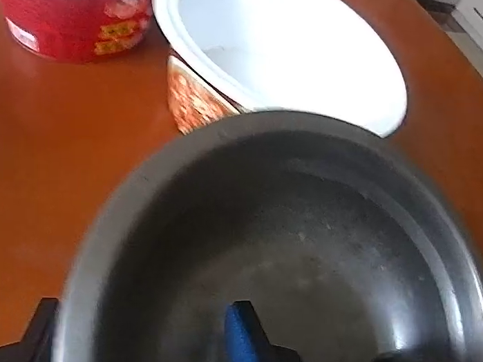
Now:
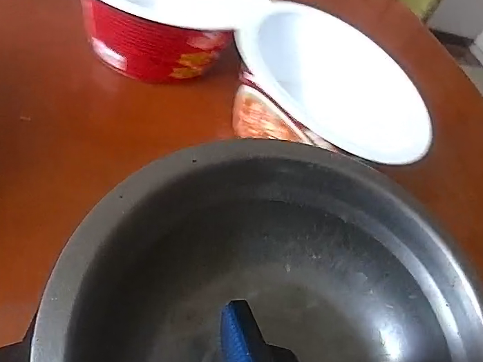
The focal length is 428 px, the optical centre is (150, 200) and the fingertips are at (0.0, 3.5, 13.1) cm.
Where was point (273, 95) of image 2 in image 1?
[196, 65]
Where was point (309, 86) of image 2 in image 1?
[263, 54]
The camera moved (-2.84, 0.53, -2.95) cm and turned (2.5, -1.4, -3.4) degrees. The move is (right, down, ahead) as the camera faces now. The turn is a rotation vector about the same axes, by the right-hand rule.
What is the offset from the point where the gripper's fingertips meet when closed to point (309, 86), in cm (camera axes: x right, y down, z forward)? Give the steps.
Same point in image 1: (263, 54)
Lens distortion: too large to triangulate
Depth by eye ≈ 23.8 cm
Right of the camera ≈ 9.6 cm
Down from the camera ≈ -6.9 cm
Offset = (right, down, depth) - fingertips = (9.6, -6.9, 23.8) - (0.0, 3.5, 13.1) = (9.6, -10.4, 10.7) cm
Is that point where the fingertips would close? no
